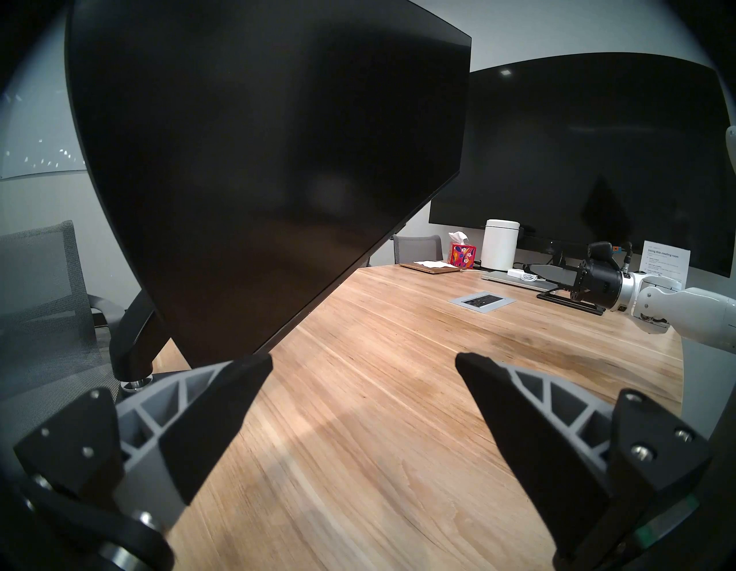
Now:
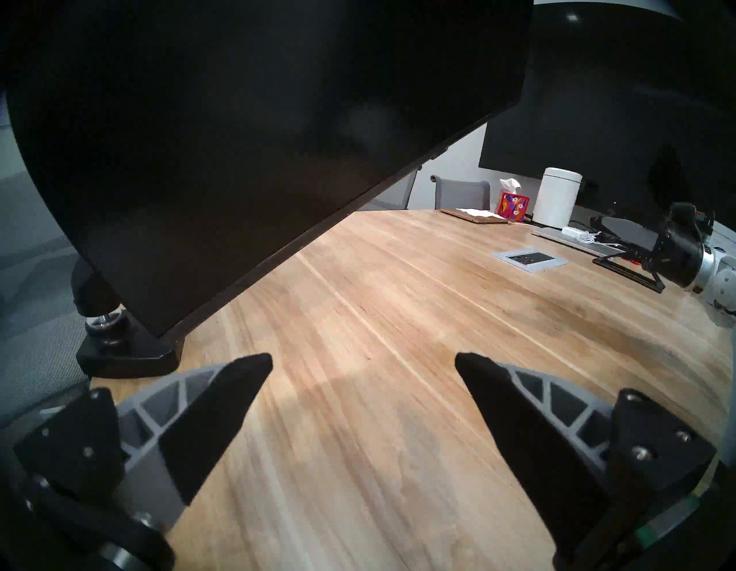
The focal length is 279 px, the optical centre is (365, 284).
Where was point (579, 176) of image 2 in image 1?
[517, 224]
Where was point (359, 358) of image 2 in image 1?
[356, 397]
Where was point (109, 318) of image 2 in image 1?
[142, 383]
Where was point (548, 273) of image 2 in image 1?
[498, 312]
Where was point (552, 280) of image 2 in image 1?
[502, 317]
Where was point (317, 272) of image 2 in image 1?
[305, 330]
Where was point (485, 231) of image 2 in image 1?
[441, 280]
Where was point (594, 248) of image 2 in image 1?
[537, 285]
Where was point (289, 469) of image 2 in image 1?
[322, 484]
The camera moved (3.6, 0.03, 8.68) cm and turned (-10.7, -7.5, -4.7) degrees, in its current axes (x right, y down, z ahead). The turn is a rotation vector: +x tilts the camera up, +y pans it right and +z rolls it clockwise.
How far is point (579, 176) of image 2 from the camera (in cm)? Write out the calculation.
Same point in image 1: (517, 224)
Lens distortion: too large to triangulate
Estimated depth ≈ 103.2 cm
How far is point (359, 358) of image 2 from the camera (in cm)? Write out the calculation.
Same point in image 1: (356, 397)
Lens distortion: small
Corrected for the turn = (356, 397) rotated by (10.7, 7.5, 4.7) degrees = (385, 341)
Parallax in x = 385 - 359 = 26 px
Pixels from centre = 385 - 365 = 20 px
Depth = (focal length * move right - pixels from centre * move ahead) / parallax = (279 * 3.6 - 20 * 8.68) / 26 = (1004.4 - 173.6) / 26 = 830.8 / 26 = 32.0 cm
